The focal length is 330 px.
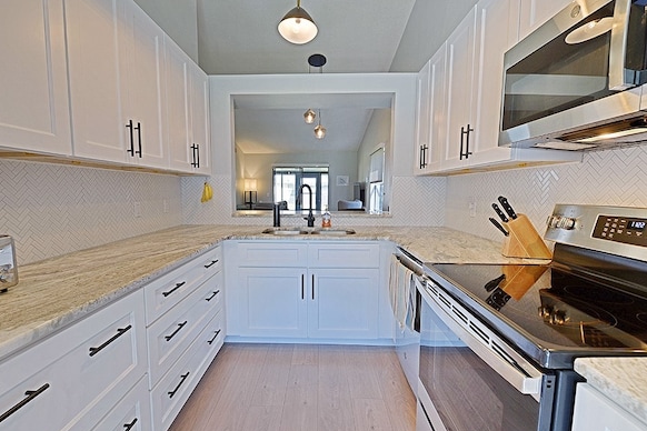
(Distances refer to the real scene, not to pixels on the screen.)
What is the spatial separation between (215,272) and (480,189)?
2011mm

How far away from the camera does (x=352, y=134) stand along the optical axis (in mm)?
8613

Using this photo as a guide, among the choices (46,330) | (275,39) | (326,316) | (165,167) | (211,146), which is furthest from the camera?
(275,39)

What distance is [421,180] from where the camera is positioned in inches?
120

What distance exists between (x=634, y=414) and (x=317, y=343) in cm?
226

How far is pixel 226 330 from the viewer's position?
99.6 inches

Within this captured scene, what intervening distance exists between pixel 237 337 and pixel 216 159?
63.5 inches

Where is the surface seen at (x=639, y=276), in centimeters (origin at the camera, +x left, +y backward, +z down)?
(-104, -112, 20)

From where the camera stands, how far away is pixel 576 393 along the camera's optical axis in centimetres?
68

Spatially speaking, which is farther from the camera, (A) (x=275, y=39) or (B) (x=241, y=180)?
(B) (x=241, y=180)

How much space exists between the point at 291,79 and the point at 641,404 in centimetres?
301

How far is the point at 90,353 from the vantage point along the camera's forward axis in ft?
3.23

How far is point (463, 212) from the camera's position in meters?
2.71

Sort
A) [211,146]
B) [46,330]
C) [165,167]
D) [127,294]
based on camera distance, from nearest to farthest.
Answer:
[46,330]
[127,294]
[165,167]
[211,146]

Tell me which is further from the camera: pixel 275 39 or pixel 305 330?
pixel 275 39

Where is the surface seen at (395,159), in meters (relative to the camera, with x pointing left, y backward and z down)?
(-0.66, -3.04, -0.52)

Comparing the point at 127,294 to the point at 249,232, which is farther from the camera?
the point at 249,232

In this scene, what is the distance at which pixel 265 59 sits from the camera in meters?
4.28

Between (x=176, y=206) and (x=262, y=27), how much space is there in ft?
7.72

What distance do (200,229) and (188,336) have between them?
3.96 feet

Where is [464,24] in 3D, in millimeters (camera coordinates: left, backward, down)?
(-825, -1968, -1123)

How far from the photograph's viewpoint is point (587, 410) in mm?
642

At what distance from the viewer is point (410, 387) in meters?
2.01
